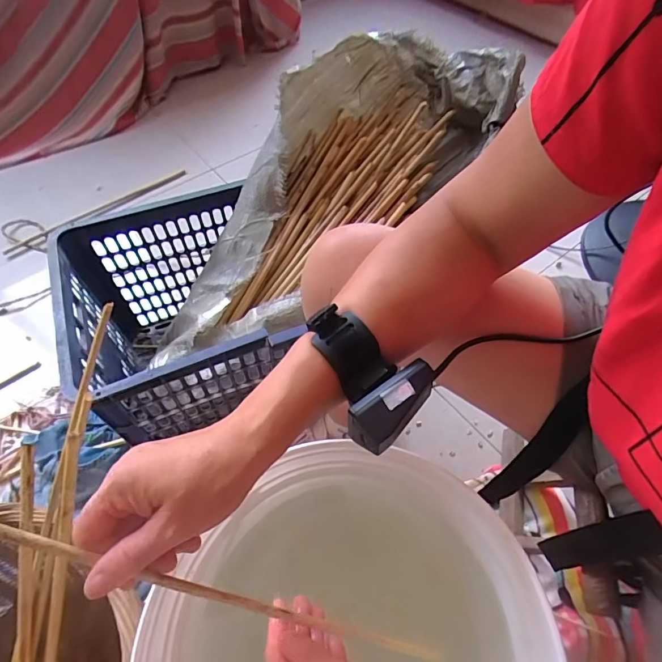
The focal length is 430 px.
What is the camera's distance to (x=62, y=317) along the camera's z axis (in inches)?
22.34

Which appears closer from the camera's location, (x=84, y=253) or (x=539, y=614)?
(x=539, y=614)

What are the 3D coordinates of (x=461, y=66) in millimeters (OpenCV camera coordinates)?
(186, -377, 617)

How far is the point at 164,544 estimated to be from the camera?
0.804ft

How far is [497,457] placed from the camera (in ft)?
2.475

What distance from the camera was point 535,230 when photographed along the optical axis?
289 millimetres

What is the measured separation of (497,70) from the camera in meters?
0.571

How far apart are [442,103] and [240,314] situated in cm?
44.8

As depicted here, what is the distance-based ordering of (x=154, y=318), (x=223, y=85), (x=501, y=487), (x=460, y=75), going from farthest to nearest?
(x=223, y=85), (x=154, y=318), (x=460, y=75), (x=501, y=487)

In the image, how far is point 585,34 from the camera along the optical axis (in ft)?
0.696

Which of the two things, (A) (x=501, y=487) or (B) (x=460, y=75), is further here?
(B) (x=460, y=75)

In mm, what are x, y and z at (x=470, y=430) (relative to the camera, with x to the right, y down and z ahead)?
(251, 180, 781)

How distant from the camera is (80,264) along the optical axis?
2.372 feet

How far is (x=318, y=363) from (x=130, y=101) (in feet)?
4.550

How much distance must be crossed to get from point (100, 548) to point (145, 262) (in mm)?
613

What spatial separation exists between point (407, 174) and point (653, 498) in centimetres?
50.8

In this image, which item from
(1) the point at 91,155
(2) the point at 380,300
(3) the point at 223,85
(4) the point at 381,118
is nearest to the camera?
(2) the point at 380,300

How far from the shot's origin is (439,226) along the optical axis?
0.316m

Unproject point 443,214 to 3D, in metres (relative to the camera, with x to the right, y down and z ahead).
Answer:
(0.083, -0.086, 0.319)

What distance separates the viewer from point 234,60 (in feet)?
5.184

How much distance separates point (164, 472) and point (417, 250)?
220 millimetres

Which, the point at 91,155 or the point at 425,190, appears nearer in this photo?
the point at 425,190

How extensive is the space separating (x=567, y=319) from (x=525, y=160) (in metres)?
0.195
